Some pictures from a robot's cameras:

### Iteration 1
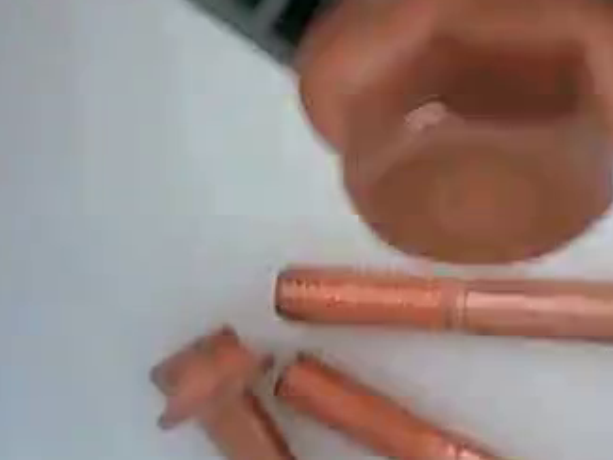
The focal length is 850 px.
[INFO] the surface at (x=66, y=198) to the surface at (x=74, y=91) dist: 36 millimetres
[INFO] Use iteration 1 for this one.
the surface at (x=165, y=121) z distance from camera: 277 millimetres

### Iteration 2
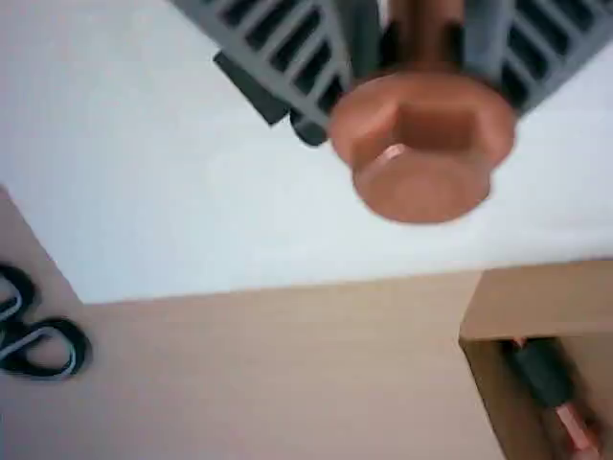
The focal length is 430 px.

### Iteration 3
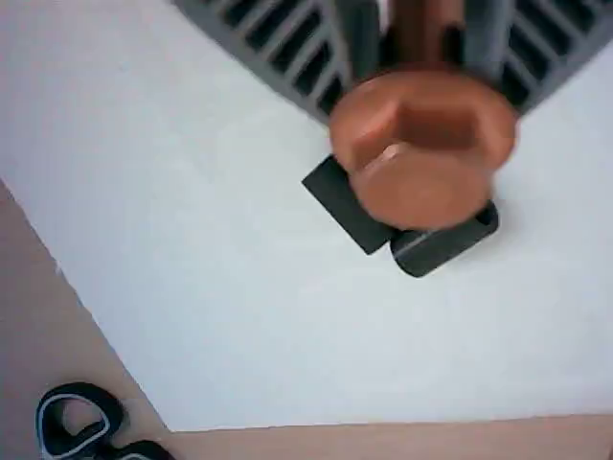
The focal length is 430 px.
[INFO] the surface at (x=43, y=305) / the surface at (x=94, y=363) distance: 38 millimetres
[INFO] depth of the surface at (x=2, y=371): 202 millimetres

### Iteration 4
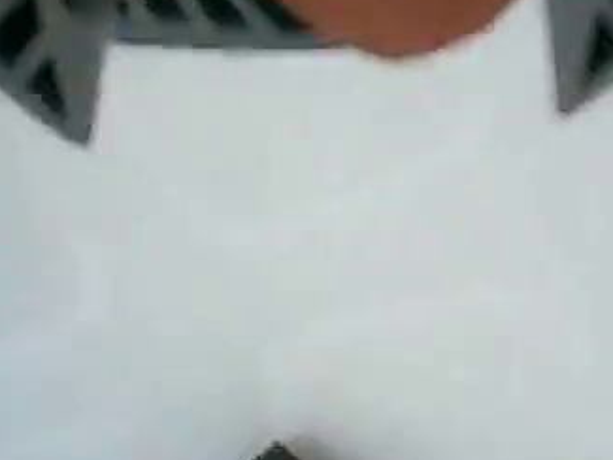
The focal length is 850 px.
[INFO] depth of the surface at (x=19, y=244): 224 millimetres
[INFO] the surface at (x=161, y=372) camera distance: 217 millimetres
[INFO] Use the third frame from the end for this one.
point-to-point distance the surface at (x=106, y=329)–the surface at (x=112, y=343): 9 millimetres
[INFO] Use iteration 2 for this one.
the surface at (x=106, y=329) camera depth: 239 millimetres
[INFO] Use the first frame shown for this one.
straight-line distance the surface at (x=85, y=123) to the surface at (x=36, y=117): 16 millimetres
